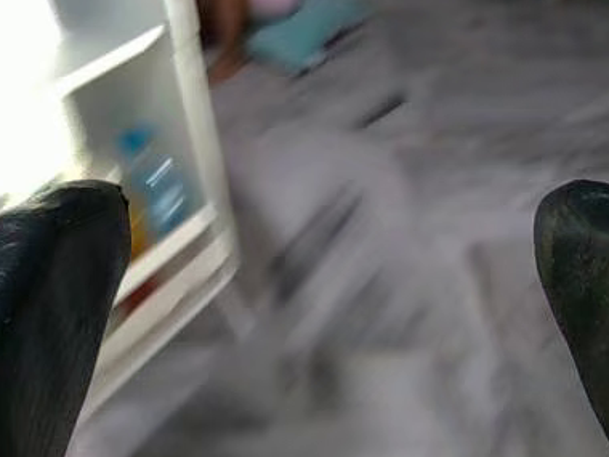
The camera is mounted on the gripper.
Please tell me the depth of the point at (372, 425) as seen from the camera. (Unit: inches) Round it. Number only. 39
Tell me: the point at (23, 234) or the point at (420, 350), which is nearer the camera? point at (23, 234)
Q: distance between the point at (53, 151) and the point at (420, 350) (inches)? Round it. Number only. 26
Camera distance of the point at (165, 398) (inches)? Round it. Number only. 41
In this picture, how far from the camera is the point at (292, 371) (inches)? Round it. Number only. 42
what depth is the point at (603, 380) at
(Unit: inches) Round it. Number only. 3
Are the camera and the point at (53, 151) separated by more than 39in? no
